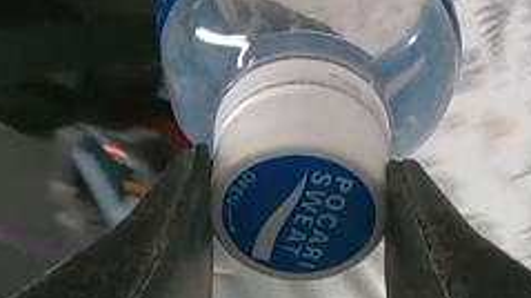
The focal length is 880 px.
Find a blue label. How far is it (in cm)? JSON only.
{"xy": [298, 212], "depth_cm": 11.3}
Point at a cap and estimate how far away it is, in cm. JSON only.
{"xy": [303, 123], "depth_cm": 13.6}
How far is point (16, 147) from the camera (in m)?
0.659
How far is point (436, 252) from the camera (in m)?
0.100
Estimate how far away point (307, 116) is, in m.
0.137
